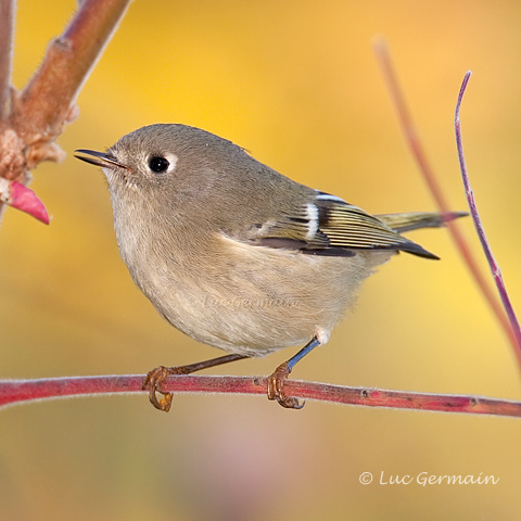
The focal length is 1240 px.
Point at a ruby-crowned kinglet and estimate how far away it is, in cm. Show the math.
Location: (241, 245)
Edges: (75, 154), (355, 294)
Size in the image = sqrt((355 - 75)^2 + (294 - 154)^2) = 313 px
True size: about 7.7 cm
Depth = focal length * true size / size in the image = 1240 * 7.7 / 313 = 30.5 cm
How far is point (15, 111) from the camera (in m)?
0.21
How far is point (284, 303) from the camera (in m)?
0.29
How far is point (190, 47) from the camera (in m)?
0.38
